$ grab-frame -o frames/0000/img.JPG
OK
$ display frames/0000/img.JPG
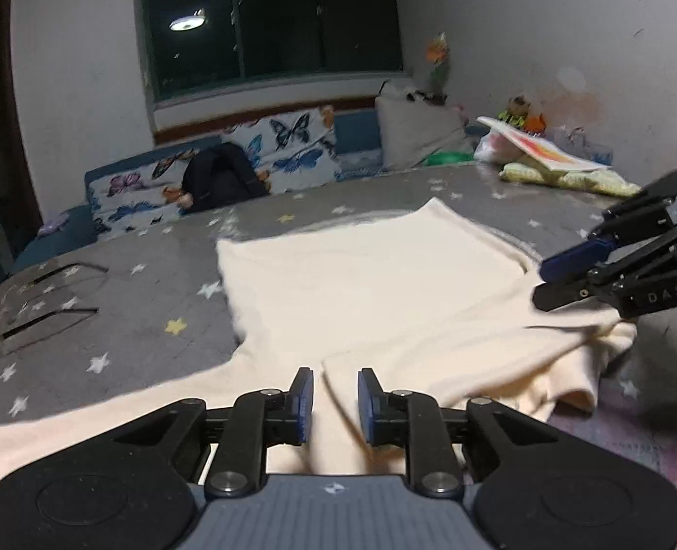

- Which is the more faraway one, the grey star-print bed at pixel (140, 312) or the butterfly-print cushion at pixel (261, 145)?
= butterfly-print cushion
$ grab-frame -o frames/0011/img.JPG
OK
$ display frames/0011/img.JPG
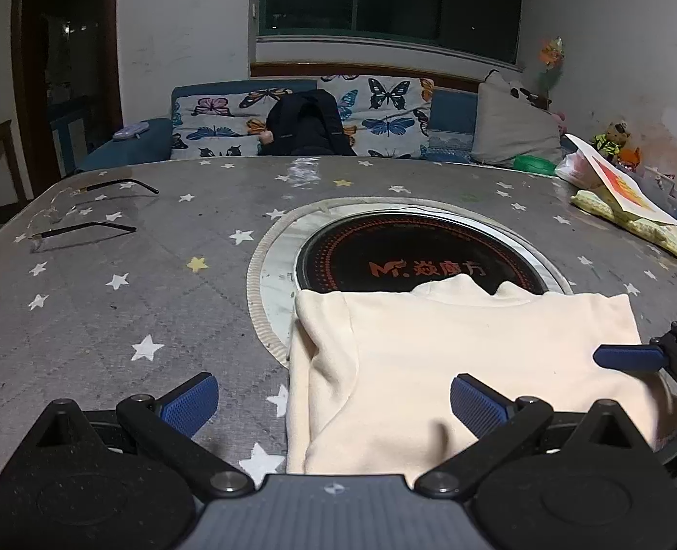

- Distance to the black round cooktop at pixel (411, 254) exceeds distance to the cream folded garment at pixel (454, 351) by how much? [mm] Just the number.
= 135
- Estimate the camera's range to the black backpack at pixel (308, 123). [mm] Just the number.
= 1381
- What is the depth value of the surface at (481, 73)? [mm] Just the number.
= 2206
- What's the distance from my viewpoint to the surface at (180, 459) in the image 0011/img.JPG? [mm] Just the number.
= 63
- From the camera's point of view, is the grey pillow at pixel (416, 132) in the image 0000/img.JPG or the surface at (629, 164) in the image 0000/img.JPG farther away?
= grey pillow at pixel (416, 132) in the image 0000/img.JPG
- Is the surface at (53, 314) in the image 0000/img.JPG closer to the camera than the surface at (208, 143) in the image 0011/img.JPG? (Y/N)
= Y
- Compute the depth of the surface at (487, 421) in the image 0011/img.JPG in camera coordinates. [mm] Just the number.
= 102
